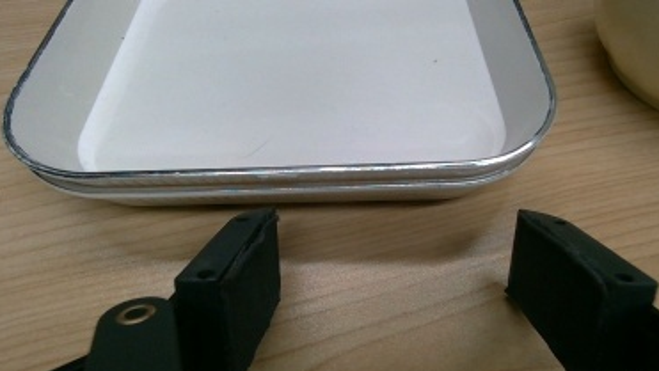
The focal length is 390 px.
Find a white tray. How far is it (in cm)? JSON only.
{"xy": [210, 102], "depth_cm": 13.6}
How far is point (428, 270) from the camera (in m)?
0.109
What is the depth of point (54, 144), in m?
0.115
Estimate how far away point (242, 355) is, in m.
0.069
